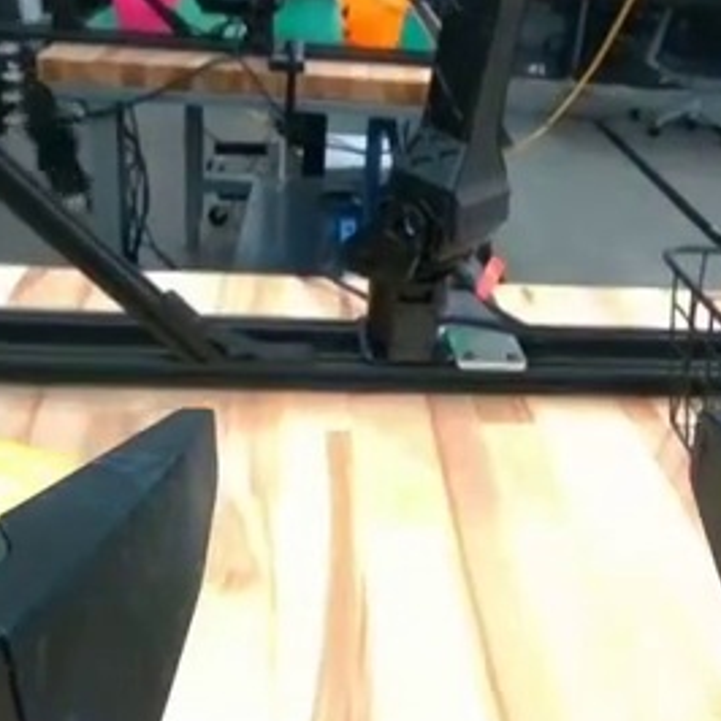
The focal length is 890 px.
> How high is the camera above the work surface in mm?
326mm
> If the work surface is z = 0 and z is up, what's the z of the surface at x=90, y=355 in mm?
16mm
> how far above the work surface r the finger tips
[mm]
263mm
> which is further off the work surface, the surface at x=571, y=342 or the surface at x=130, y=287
the surface at x=130, y=287
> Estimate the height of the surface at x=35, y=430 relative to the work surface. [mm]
0mm
